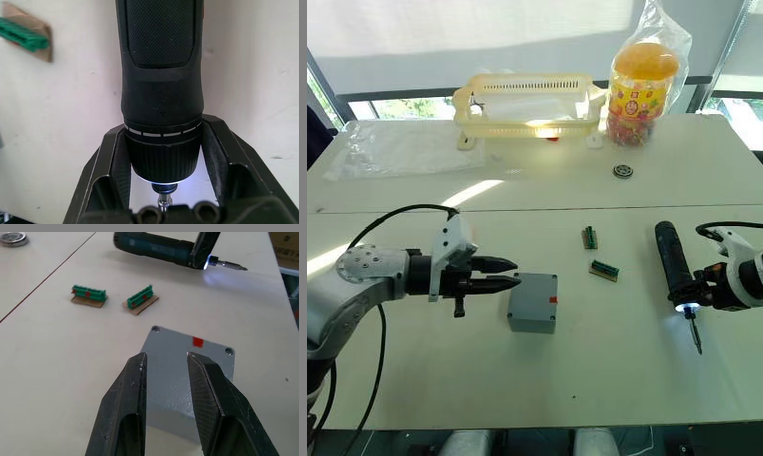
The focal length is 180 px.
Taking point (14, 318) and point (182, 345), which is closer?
point (182, 345)

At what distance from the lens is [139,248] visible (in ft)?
1.007

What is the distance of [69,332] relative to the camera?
0.219 m

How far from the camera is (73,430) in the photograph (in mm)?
154

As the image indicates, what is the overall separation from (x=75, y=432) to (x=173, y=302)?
20.1cm

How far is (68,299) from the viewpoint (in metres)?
0.254

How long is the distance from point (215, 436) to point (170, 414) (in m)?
0.068

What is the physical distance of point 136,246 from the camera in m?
0.307

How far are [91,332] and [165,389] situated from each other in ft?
0.421

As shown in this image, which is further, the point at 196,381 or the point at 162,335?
the point at 162,335

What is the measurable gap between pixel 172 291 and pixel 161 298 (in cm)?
2.2

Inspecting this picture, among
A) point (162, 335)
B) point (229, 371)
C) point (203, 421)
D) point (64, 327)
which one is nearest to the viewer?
point (203, 421)

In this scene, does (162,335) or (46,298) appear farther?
(46,298)

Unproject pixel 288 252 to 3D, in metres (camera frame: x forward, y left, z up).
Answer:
(1.090, -0.844, 0.551)

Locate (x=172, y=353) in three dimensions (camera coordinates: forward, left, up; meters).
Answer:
(0.161, -0.021, -0.009)

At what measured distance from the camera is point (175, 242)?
0.295 metres

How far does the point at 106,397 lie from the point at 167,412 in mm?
71

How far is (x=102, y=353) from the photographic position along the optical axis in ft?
0.671

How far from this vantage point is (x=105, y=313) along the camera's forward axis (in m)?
0.243

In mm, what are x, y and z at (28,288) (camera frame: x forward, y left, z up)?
(262, 174, 79)

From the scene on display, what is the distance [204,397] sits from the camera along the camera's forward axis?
0.071m

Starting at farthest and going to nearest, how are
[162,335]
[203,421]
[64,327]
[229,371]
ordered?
[64,327], [162,335], [229,371], [203,421]

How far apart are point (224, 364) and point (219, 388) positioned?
0.088 metres
